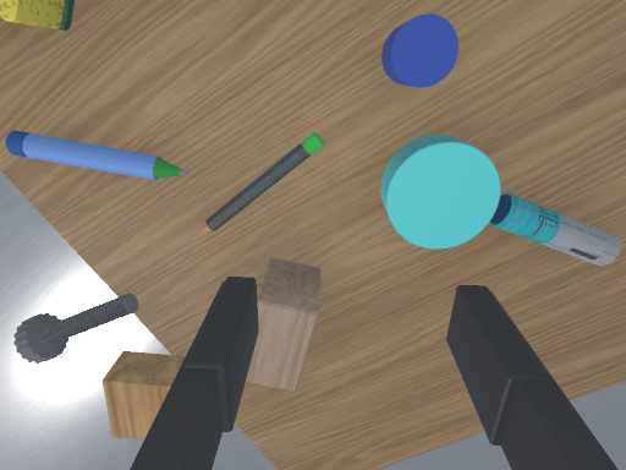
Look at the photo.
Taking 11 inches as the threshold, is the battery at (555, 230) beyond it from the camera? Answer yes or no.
No
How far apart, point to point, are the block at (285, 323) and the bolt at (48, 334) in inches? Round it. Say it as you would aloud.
Six inches
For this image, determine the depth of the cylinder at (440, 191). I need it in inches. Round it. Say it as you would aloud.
Seven inches
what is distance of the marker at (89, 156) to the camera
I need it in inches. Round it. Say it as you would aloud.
Seven inches
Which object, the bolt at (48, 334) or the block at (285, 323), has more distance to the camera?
The bolt
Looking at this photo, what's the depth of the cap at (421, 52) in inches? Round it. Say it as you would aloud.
Six inches
